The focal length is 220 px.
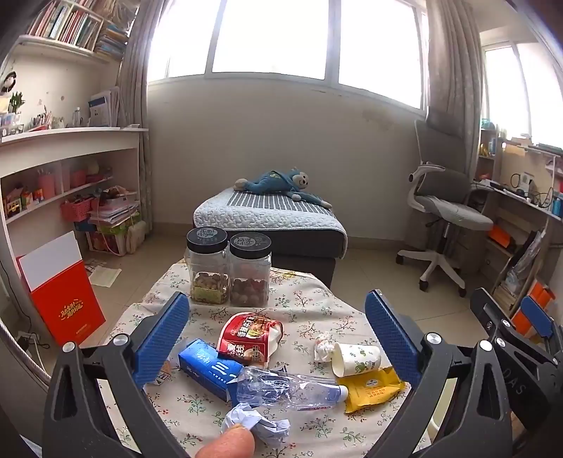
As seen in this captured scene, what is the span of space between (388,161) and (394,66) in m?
0.740

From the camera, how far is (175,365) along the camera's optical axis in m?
0.306

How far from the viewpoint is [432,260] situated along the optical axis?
111.1cm

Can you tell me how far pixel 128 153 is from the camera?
41.22 inches

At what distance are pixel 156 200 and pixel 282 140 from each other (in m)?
0.922

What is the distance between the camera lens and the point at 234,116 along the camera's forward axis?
3.733ft

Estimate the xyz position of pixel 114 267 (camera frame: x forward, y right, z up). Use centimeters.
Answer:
(93.6, -89.3, -18.8)

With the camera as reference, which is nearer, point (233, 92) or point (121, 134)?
point (121, 134)

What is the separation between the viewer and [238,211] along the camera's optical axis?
2.510ft

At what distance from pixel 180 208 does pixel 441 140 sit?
72.00 inches

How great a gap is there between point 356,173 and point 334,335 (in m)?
1.117

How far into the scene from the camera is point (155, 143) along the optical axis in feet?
3.820

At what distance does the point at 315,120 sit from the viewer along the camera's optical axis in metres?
1.161

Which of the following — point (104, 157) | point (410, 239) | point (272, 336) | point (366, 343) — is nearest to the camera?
point (272, 336)

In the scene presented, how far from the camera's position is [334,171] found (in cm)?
128.0

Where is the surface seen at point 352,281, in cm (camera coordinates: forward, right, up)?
(108.5, 40.0, -25.4)

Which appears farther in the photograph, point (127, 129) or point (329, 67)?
point (329, 67)

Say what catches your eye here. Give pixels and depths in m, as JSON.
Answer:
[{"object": "crushed plastic bottle", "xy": [289, 388], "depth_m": 0.275}]
